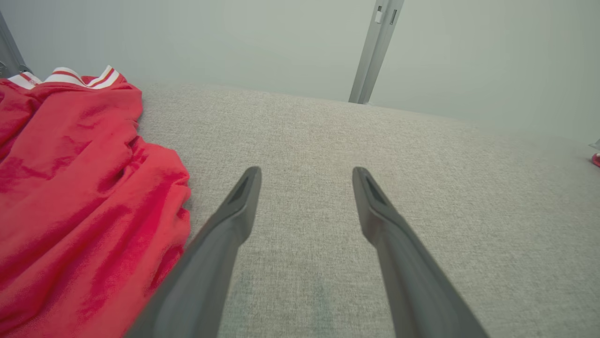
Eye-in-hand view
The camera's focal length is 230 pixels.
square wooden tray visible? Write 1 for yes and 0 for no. 0
how far between the spot at (503, 265) and the striped collar at (70, 78)
(in metres) 0.399
Find the depth of the spot at (281, 87). (in metres) 0.586
I want the one farther from the camera, the spot at (86, 77) or the spot at (403, 25). spot at (403, 25)
